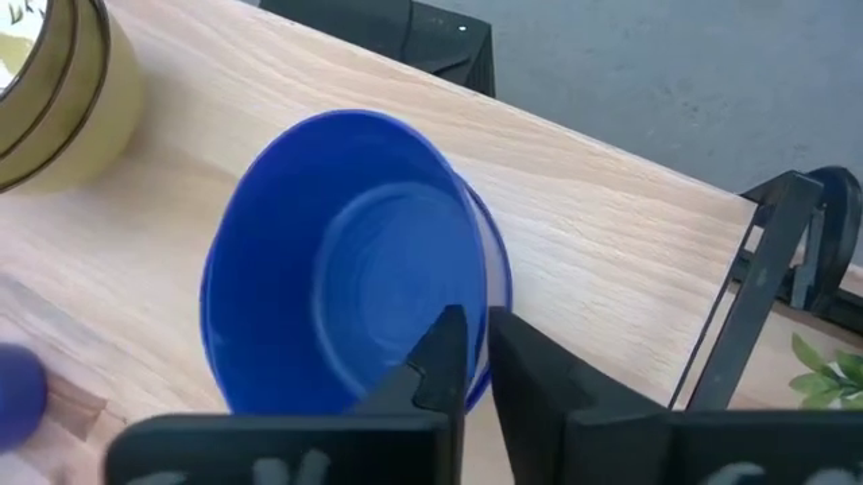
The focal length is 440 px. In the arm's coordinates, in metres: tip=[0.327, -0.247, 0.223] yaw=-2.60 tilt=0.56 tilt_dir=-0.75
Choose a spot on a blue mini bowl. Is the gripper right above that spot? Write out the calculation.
Blue mini bowl: pixel (343, 291)
Where the gripper would land: (491, 320)
Error right in the image: about -0.050 m
Error up in the image: about 0.010 m
Image right, in the arm's axes = (cos(yaw), sin(yaw)) = (cos(-2.60), sin(-2.60)) = (-0.857, -0.516)
Image up, in the arm's axes = (-sin(yaw), cos(yaw)) = (0.516, -0.857)
Move = error right * image right + error up * image up = -0.050 * (-0.857, -0.516) + 0.010 * (0.516, -0.857) = (0.048, 0.017) m
Target = tip + move = (0.327, -0.247) + (0.048, 0.017) = (0.375, -0.230) m
Distance to move = sqrt(0.048^2 + 0.017^2) = 0.051 m
Lined up (within 0.02 m)? 0.051 >= 0.02, so no
